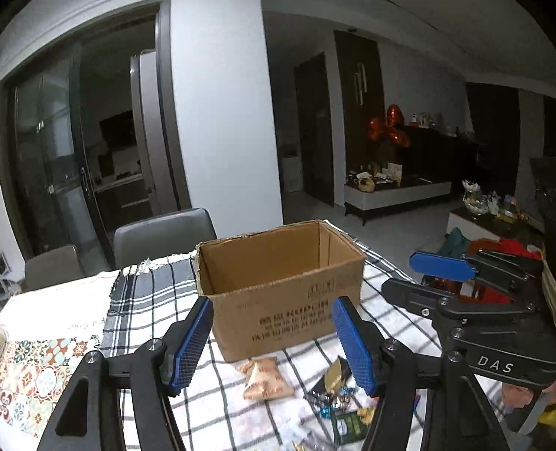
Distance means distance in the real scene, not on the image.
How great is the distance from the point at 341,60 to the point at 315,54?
0.586 m

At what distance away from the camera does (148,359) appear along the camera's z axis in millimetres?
63

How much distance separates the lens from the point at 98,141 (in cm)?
256.3

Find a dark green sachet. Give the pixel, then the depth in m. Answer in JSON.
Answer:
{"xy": [350, 427], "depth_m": 0.189}

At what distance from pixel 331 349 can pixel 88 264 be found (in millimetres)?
1857

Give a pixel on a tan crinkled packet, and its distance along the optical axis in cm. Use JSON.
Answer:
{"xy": [265, 375], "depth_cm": 25.7}

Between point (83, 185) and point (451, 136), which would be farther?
point (451, 136)

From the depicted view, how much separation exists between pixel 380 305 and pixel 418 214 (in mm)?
2725

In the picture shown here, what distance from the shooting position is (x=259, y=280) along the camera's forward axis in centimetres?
43.9

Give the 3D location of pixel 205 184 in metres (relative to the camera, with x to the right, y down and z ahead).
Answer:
(-0.453, -0.264, 1.366)

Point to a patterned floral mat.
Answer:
(23, 375)

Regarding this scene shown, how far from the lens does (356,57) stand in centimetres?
201.6

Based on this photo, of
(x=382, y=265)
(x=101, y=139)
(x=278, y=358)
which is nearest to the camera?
(x=278, y=358)

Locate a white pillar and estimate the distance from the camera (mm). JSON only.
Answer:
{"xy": [224, 112], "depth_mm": 1238}

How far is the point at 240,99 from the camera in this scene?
123.8 centimetres

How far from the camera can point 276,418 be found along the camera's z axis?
0.729ft

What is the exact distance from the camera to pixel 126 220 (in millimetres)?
2888

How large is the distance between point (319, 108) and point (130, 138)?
2.792 m

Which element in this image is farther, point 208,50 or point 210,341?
point 208,50

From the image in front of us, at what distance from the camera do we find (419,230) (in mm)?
2179

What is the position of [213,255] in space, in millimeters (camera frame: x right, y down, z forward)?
(-114, 53, 389)
